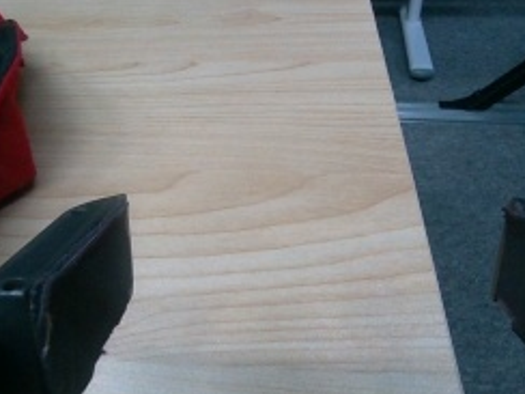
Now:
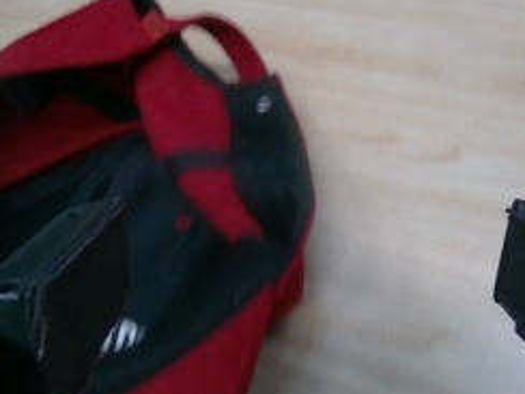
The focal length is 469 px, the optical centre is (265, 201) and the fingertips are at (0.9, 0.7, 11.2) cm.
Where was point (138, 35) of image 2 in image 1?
out of view
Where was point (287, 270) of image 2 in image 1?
out of view
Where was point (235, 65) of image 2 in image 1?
out of view
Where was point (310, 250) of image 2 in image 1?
[54, 147]
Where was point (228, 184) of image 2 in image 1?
out of view
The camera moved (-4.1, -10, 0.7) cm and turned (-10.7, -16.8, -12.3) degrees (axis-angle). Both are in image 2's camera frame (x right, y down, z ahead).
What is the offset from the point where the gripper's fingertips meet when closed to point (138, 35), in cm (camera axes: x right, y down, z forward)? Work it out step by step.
In image 1: out of view, so can't triangulate
Depth by eye ≈ 23.4 cm
Right of the camera = (x - centre x) · depth / focal length = (138 - 265) · 23.4 / 469 = -6.3 cm
Down from the camera = (y - centre y) · depth / focal length = (35 - 201) · 23.4 / 469 = -8.3 cm
From the fingertips = (right, down, depth) - fingertips = (-6.3, -8.3, 23.4) - (0.9, 0.7, 11.2) = (-7.2, -9.0, 12.2) cm
Between the fingers? no
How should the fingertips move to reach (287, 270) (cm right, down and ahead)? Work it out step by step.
In image 1: out of view, so can't triangulate
Depth by eye ≈ 17.3 cm
Right of the camera = (x - centre x) · depth / focal length = (287 - 265) · 17.3 / 469 = 0.8 cm
Down from the camera = (y - centre y) · depth / focal length = (270 - 201) · 17.3 / 469 = 2.5 cm
From the fingertips = (right, down, depth) - fingertips = (0.8, 2.5, 17.3) - (0.9, 0.7, 11.2) = (-0.1, 1.8, 6.1) cm
Between the fingers? no
